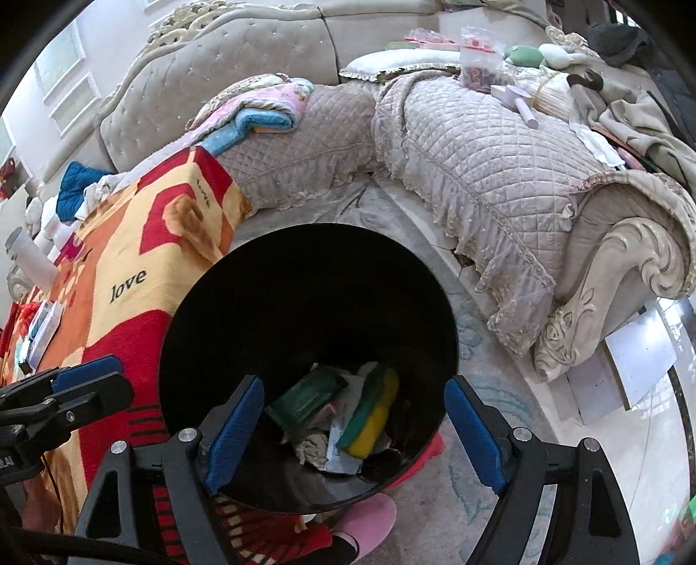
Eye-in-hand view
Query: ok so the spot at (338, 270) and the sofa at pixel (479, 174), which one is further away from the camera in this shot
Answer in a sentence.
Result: That's the sofa at pixel (479, 174).
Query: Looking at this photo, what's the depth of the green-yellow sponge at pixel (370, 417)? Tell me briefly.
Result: 9.9 inches or so.
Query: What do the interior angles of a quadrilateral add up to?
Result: 360 degrees
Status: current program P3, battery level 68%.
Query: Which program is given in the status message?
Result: The current program is P3.
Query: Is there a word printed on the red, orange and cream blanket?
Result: Yes, there is.
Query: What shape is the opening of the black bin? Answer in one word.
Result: Round
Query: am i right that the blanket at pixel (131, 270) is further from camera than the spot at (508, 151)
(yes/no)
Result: no
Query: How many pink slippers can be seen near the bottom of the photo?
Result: There is one pink slipper.
